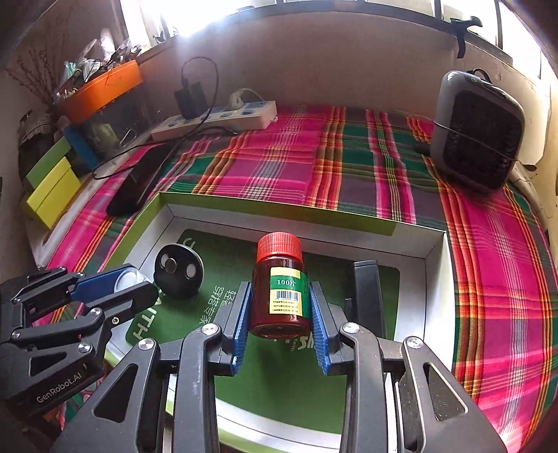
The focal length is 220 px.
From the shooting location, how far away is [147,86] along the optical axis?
0.385 metres

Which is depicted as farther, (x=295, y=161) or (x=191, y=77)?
(x=191, y=77)

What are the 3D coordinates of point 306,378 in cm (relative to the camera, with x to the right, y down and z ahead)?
(1.7, 8.5, 10.5)

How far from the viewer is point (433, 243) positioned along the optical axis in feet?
0.392

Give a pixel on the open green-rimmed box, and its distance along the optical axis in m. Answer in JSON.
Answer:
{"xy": [279, 209], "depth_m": 0.148}

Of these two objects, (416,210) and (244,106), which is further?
(244,106)

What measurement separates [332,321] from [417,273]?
0.305 feet

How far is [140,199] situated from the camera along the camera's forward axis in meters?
0.229

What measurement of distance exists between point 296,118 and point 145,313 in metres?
0.337

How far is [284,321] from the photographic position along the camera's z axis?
90mm

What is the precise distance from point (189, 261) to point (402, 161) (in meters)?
0.251

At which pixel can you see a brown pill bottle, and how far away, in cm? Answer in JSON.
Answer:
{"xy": [281, 289], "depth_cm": 9.9}

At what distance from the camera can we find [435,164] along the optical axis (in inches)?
7.84

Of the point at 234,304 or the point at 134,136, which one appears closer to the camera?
the point at 234,304

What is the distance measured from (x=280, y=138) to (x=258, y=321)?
0.252 meters

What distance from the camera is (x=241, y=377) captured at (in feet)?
0.358

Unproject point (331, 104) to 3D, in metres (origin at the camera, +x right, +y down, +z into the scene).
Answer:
(0.101, -0.244, 0.342)

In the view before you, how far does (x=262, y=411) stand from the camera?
0.311 feet

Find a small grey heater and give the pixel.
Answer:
(478,132)

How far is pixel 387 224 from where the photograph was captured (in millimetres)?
125
